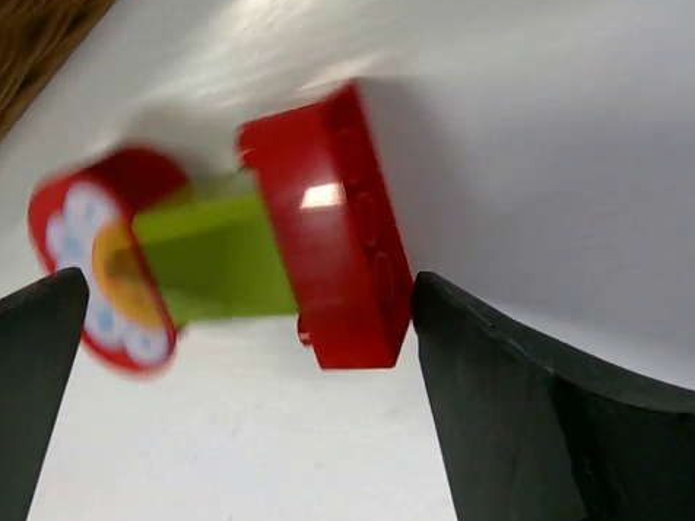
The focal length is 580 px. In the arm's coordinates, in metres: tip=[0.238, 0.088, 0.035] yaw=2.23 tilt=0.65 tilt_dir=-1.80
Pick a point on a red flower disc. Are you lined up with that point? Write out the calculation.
Red flower disc: pixel (102, 260)
Going straight down, the gripper lands at: (246, 282)
Error right in the picture ≈ -0.038 m
Error up in the picture ≈ 0.003 m
Picture right, in the arm's axes = (cos(yaw), sin(yaw)) = (cos(2.23), sin(2.23)) = (-0.612, 0.790)
Picture up, in the arm's axes = (-sin(yaw), cos(yaw)) = (-0.790, -0.612)
Move = error right × picture right + error up × picture up = -0.038 × (-0.612, 0.790) + 0.003 × (-0.790, -0.612) = (0.021, -0.032) m
Goal = tip + move = (0.238, 0.088) + (0.021, -0.032) = (0.259, 0.056) m
Length of the move = √(0.021² + (-0.032)²) = 0.038 m
Lined up (within 0.02 m)? 0.038 ≥ 0.02, so no
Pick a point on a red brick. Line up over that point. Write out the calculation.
Red brick: pixel (336, 229)
Going straight down, the gripper lands at: (246, 282)
Error right in the picture ≈ 0.027 m
Error up in the picture ≈ 0.025 m
Picture right, in the arm's axes = (cos(yaw), sin(yaw)) = (cos(2.23), sin(2.23)) = (-0.612, 0.790)
Picture up, in the arm's axes = (-sin(yaw), cos(yaw)) = (-0.790, -0.612)
Move = error right × picture right + error up × picture up = 0.027 × (-0.612, 0.790) + 0.025 × (-0.790, -0.612) = (-0.036, 0.006) m
Goal = tip + move = (0.238, 0.088) + (-0.036, 0.006) = (0.202, 0.094) m
Length of the move = √((-0.036)² + 0.006²) = 0.036 m
Lined up before the move (within 0.02 m)? 0.036 ≥ 0.02, so no
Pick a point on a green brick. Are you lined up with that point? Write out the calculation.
Green brick: pixel (219, 251)
Going straight down, the gripper lands at: (246, 282)
Error right in the picture ≈ -0.003 m
Error up in the picture ≈ 0.012 m
Picture right, in the arm's axes = (cos(yaw), sin(yaw)) = (cos(2.23), sin(2.23)) = (-0.612, 0.790)
Picture up, in the arm's axes = (-sin(yaw), cos(yaw)) = (-0.790, -0.612)
Move = error right × picture right + error up × picture up = -0.003 × (-0.612, 0.790) + 0.012 × (-0.790, -0.612) = (-0.008, -0.010) m
Goal = tip + move = (0.238, 0.088) + (-0.008, -0.010) = (0.230, 0.078) m
Length of the move = √((-0.008)² + (-0.010)²) = 0.013 m
Lined up (within 0.02 m)? 0.013 < 0.02, so yes
